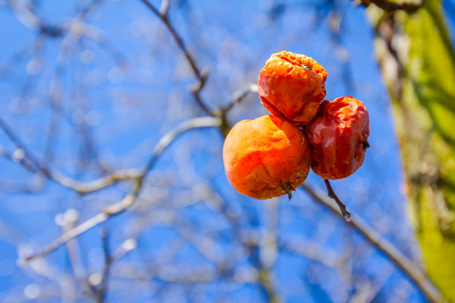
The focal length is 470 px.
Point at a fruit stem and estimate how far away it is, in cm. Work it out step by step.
Pixel: (337, 201)
Endpoints: (324, 179), (350, 220)
Size in the image = sqrt((350 - 324)^2 + (220 - 179)^2) = 49 px
Physical size ≈ 3.0 cm
Depth = focal length * physical size / size in the image = 470 * 3.0 / 49 = 28.8 cm
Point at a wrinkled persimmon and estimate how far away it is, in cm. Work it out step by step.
Pixel: (266, 157)
Endpoints: (223, 158), (310, 156)
Size in the image = sqrt((310 - 223)^2 + (158 - 156)^2) = 87 px
Physical size ≈ 5.7 cm
Depth = focal length * physical size / size in the image = 470 * 5.7 / 87 = 30.8 cm
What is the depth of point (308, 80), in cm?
30.9
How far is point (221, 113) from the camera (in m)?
0.416
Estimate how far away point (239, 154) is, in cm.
31.1
